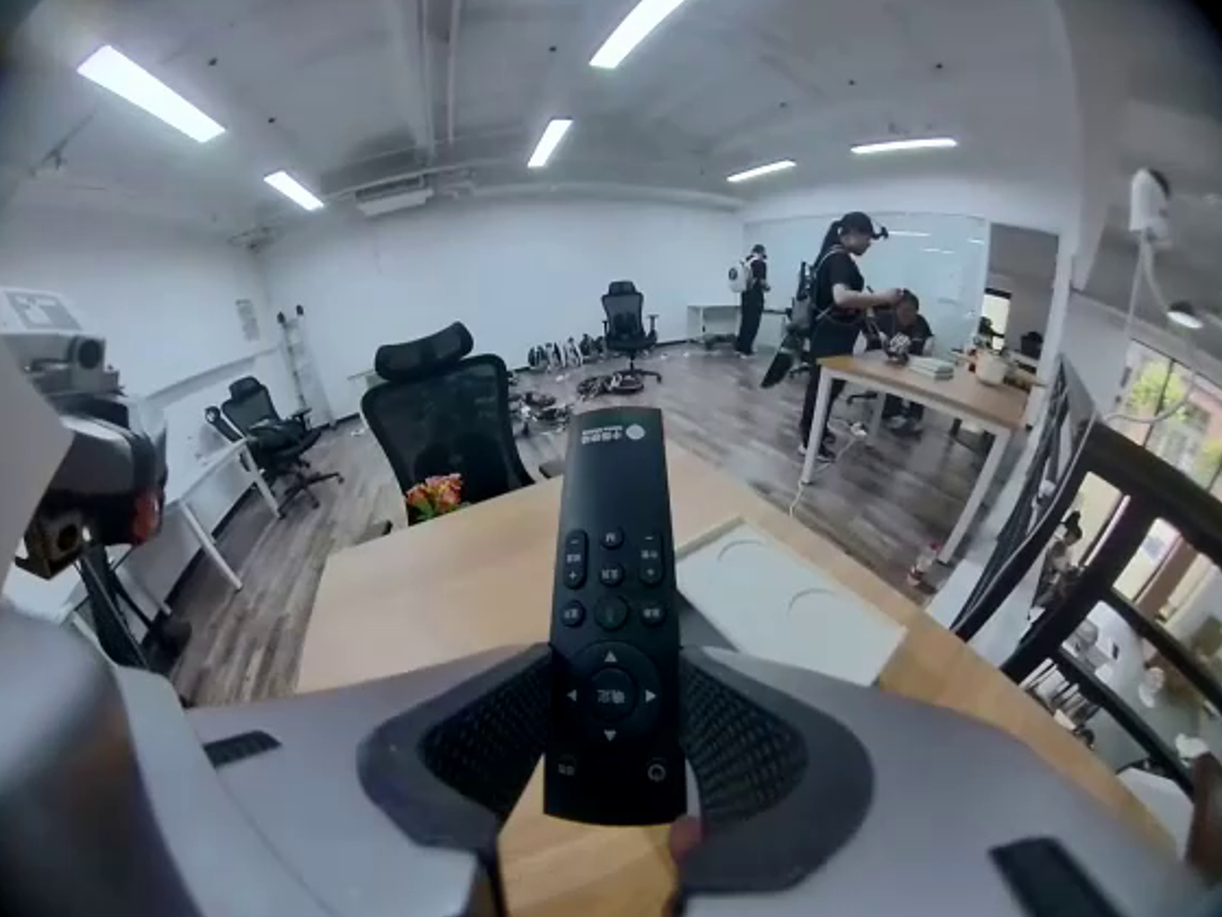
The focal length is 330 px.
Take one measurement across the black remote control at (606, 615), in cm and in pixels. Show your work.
Physical size ≈ 4.0 cm
Opposite edges: (553, 615), (675, 615)
Size in the image = 675 - 553 = 122 px
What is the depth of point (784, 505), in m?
1.743
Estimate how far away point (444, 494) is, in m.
0.846
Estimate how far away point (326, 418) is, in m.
3.823
